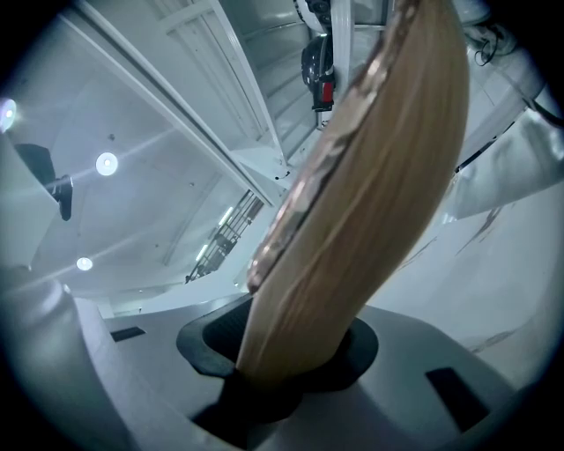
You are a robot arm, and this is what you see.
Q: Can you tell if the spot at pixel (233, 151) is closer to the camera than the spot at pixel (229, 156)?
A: Yes
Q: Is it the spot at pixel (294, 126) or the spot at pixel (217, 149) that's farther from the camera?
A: spot at pixel (217, 149)
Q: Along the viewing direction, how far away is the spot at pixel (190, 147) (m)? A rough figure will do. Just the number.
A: 3.0
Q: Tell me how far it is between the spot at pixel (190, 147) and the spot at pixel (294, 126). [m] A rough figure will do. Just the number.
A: 3.6
